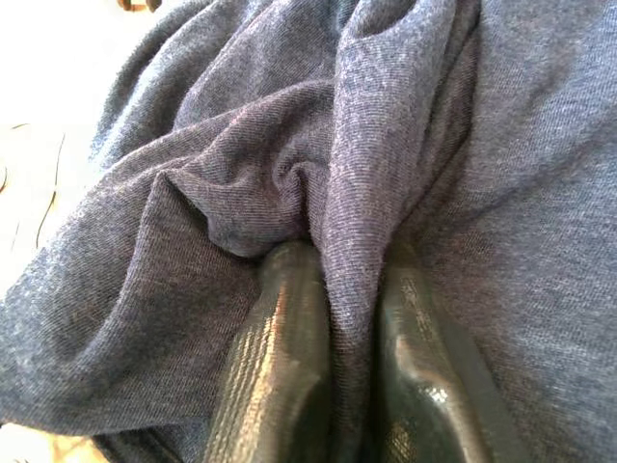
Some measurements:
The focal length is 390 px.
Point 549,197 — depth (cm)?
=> 8.5 centimetres
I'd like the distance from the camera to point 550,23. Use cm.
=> 9.0 centimetres
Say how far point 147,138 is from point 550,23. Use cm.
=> 10.7 centimetres
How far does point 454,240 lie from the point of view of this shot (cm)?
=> 9.2 centimetres
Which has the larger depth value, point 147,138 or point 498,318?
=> point 147,138
